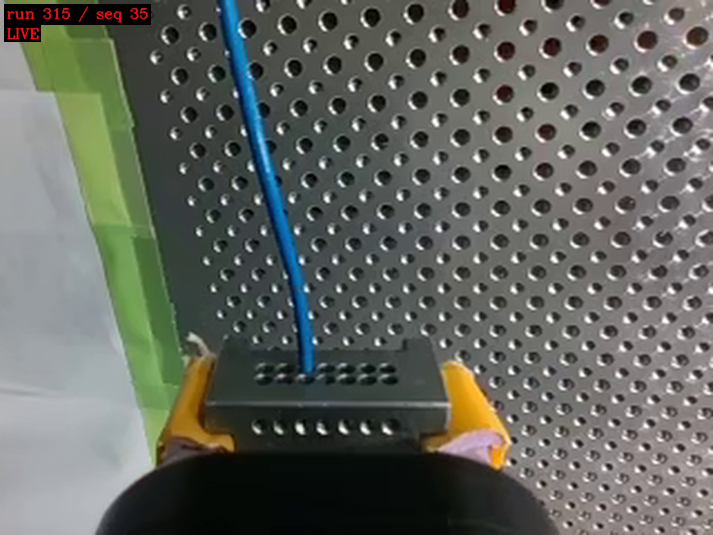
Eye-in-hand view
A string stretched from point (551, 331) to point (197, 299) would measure 22 cm.
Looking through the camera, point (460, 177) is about 36 cm away.
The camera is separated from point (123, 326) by 44 cm.
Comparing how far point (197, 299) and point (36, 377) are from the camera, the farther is point (36, 377).
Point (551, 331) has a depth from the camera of 40 cm.
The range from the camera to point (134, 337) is 45 cm.
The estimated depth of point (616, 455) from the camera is 44 cm.
